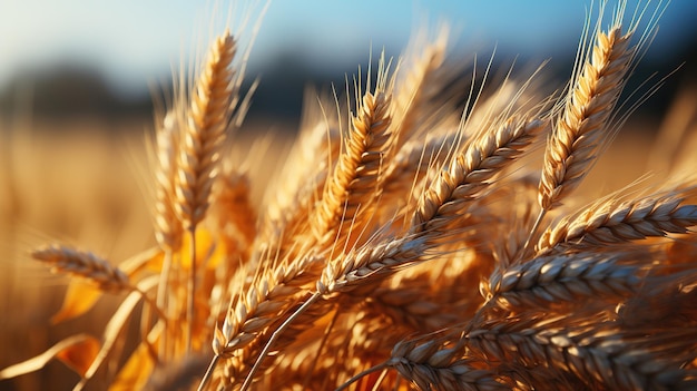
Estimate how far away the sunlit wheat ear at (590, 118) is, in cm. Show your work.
Opposite edges: (619, 26), (548, 210)
Physical span ≈ 8.5 cm
Span in pixels = √((619 − 548)² + (210 − 26)²) = 197 px
Focal length ≈ 1200 px
Depth = focal length × physical span ÷ span in pixels = 1200 × 8.5 ÷ 197 = 51.8 cm
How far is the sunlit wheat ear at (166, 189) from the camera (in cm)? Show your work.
Opposite edges: (168, 112), (168, 250)
Physical span ≈ 7.0 cm
Span in pixels = 250 − 112 = 138 px
Depth = focal length × physical span ÷ span in pixels = 1200 × 7.0 ÷ 138 = 60.9 cm
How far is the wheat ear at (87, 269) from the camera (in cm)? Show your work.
Opposite edges: (35, 250), (131, 288)
Physical span ≈ 5.0 cm
Span in pixels = √((131 − 35)² + (288 − 250)²) = 103 px
Depth = focal length × physical span ÷ span in pixels = 1200 × 5.0 ÷ 103 = 58.3 cm
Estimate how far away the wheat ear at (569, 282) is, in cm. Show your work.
Opposite edges: (480, 289), (637, 274)
Physical span ≈ 6.4 cm
Span in pixels = √((637 − 480)² + (289 − 274)²) = 158 px
Depth = focal length × physical span ÷ span in pixels = 1200 × 6.4 ÷ 158 = 48.6 cm
